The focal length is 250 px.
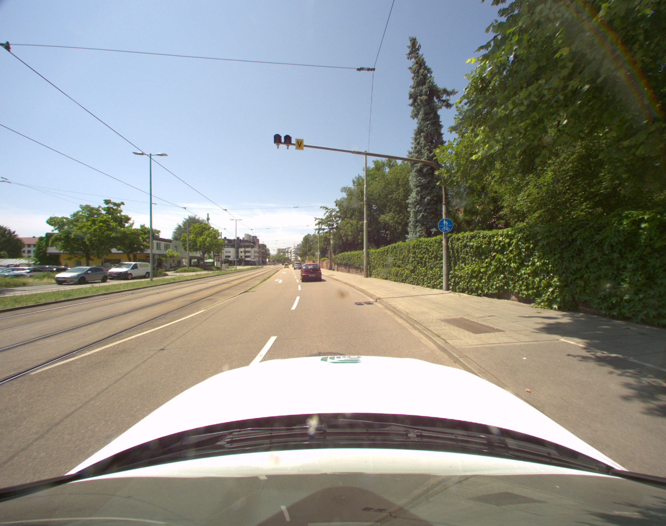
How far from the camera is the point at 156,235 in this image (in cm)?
3582

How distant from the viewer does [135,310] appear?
8.67m

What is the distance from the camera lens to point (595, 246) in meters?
5.54

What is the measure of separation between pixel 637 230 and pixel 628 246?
0.35m

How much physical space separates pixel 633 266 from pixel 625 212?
1.32 meters

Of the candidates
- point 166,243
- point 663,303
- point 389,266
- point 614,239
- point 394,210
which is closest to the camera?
point 663,303

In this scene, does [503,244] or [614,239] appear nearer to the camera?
[614,239]

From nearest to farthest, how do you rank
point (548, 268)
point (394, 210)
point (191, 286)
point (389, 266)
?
point (548, 268)
point (389, 266)
point (191, 286)
point (394, 210)

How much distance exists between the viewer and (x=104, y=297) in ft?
39.0

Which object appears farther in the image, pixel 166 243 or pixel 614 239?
pixel 166 243

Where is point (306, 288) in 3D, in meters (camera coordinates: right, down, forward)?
(-1.85, 1.62, 14.91)

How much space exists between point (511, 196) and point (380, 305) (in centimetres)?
1602

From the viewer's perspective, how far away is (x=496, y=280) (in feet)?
27.0

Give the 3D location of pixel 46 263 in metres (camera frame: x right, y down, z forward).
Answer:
(-51.44, 0.42, 44.08)

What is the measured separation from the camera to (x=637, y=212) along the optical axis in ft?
16.2

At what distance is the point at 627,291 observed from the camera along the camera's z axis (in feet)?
16.2

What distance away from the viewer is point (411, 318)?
20.1 ft

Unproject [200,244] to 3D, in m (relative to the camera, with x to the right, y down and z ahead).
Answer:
(-30.74, -3.81, 55.80)

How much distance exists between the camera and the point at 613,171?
3.41m

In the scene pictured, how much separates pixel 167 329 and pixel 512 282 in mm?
9685

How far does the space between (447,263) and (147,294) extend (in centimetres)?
1537

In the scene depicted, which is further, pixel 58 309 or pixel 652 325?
pixel 58 309

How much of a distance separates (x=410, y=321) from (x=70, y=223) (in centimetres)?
4414
